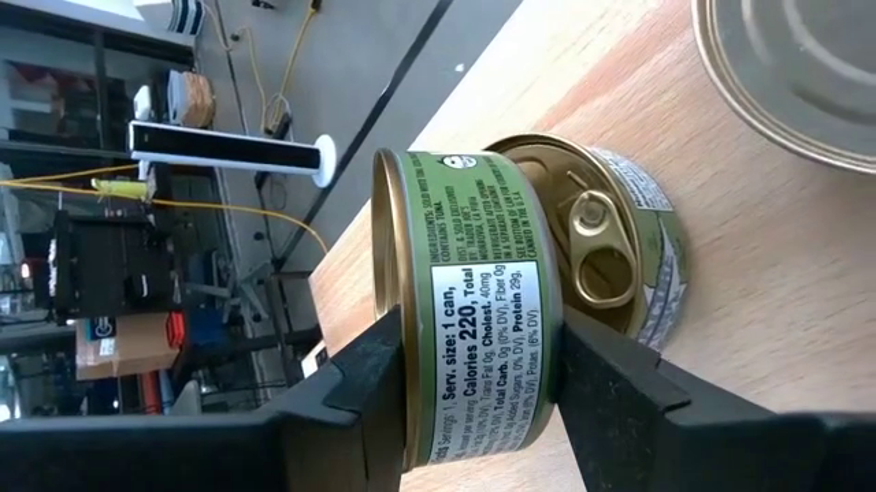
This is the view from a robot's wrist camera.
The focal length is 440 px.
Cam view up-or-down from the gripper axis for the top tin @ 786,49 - up
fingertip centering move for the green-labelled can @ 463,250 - left by 0.007m, then up by 0.023m
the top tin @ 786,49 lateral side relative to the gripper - right
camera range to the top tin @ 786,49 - 0.081m
